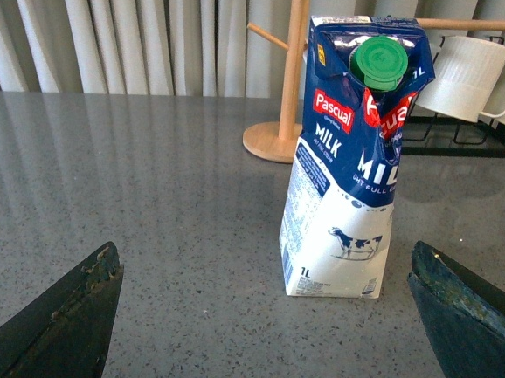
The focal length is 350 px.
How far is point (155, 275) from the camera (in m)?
0.293
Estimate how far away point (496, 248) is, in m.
0.338
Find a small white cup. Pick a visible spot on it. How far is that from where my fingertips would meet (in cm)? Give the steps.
Where the fingertips would meet: at (258, 247), depth ≈ 10.2 cm
Small white cup: at (469, 64), depth ≈ 43.7 cm
Ahead = object depth − fingertip depth = 43.7 − 10.2 = 33.5 cm
Right of the fingertips ≈ 29.7 cm
Down from the fingertips ≈ -16.0 cm
Distance = √(ahead² + right² + down²) = √(33.5² + 29.7² + (-16.0)²) = 47.5 cm
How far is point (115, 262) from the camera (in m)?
0.094
